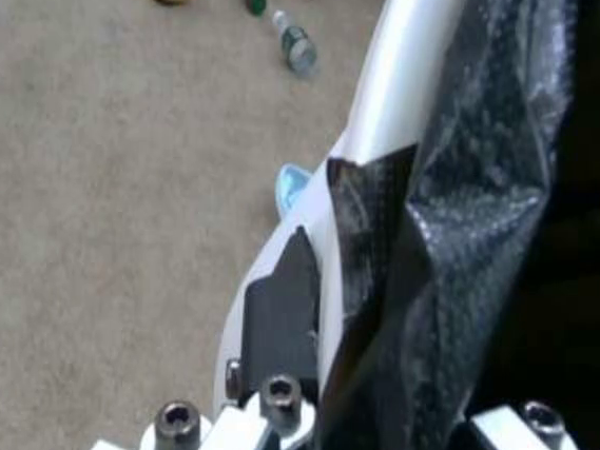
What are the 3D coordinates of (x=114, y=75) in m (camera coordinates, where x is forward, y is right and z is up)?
(0.908, -0.330, 0.199)

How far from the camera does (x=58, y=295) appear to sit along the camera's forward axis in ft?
1.911

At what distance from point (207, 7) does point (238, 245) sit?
2.054 ft

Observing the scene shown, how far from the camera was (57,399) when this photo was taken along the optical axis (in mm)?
503

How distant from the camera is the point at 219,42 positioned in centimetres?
110.5

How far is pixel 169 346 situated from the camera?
58.3cm

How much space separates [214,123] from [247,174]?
11.6cm

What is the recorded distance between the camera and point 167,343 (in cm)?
58.4

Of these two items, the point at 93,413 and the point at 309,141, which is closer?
the point at 93,413

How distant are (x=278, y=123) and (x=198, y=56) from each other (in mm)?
214

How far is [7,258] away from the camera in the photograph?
0.594 m

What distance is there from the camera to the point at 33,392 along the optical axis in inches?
19.70

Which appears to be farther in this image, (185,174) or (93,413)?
(185,174)

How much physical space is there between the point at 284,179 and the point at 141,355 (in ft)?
0.969

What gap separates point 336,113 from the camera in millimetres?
1049

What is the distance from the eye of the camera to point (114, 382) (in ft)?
1.750

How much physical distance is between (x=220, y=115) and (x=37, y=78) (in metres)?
0.308

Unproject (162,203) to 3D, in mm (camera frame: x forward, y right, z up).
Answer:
(734, -198, 23)

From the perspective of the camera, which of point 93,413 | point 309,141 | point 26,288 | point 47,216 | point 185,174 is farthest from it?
point 309,141

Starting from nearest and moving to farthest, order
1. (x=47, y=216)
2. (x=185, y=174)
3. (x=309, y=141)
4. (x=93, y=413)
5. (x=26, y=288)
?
(x=93, y=413)
(x=26, y=288)
(x=47, y=216)
(x=185, y=174)
(x=309, y=141)

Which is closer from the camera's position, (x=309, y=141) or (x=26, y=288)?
(x=26, y=288)

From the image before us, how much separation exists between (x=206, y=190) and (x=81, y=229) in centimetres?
19.5

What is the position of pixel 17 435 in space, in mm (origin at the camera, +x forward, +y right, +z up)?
(469, -272, -152)
